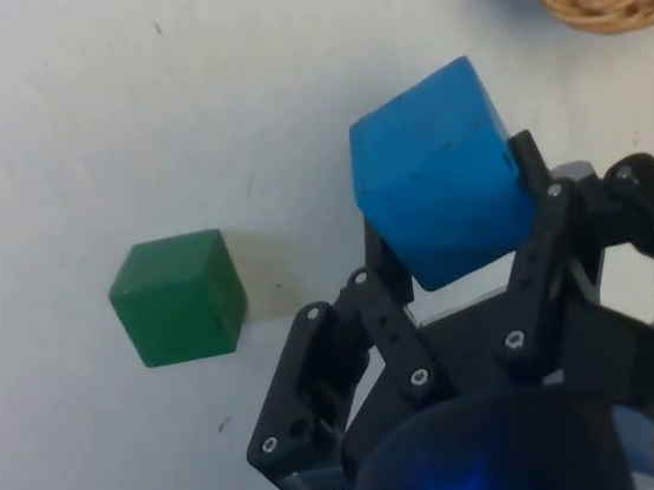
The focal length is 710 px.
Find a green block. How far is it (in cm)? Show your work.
Position in the image: (177, 290)
Endpoints: (116, 312), (241, 286)
Apparent size = sqrt((241 - 116)^2 + (312 - 286)^2) = 128 px
True size: about 6.9 cm
Distance = focal length * true size / apparent size = 710 * 6.9 / 128 = 38.3 cm
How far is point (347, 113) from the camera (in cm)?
34.9
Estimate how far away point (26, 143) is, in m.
0.362
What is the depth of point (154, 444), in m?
0.479
